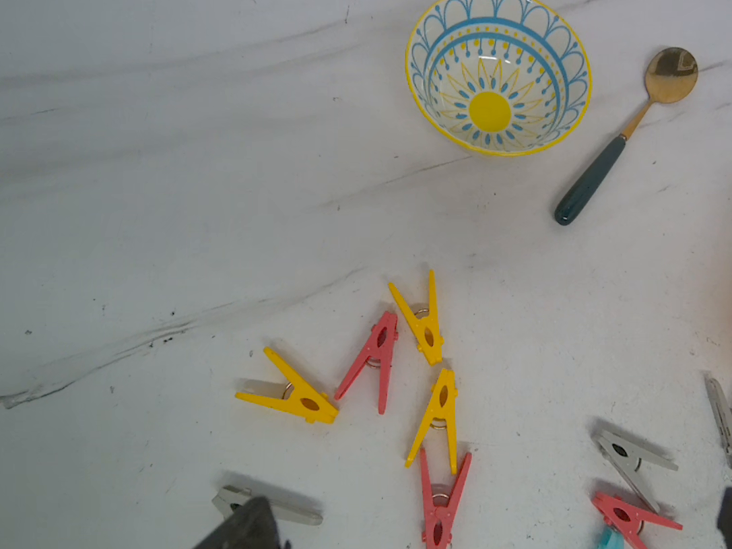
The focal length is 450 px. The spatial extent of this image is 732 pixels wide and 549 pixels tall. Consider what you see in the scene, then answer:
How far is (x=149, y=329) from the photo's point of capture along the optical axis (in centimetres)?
30.5

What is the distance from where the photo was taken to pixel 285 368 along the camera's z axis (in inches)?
11.05

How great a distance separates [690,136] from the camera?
1.008ft

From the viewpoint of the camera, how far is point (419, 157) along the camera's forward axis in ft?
1.044

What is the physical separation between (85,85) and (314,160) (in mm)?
150

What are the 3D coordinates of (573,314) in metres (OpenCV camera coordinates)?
(0.141, 0.026, 0.284)

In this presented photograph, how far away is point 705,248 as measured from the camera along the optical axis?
0.286 m

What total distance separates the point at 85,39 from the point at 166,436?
251 millimetres

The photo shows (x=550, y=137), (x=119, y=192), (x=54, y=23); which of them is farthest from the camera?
(x=54, y=23)

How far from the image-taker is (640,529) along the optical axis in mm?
247

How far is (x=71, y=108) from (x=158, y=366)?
0.168m

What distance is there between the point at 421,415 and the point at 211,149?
211 mm

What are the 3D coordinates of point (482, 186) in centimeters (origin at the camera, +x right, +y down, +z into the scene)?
(8.4, -5.8, 31.0)

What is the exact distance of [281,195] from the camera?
0.319m

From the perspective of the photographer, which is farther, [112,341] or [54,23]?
[54,23]

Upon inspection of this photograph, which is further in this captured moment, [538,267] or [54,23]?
[54,23]

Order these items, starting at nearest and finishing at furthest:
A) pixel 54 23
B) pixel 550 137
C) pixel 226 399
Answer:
pixel 550 137
pixel 226 399
pixel 54 23

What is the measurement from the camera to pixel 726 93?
12.35 inches

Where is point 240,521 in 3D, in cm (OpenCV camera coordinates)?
(-2.1, 4.1, 9.1)

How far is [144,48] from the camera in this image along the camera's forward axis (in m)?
0.351

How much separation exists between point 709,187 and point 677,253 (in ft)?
0.208

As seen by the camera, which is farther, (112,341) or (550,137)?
(112,341)

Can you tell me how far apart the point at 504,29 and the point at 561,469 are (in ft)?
0.917
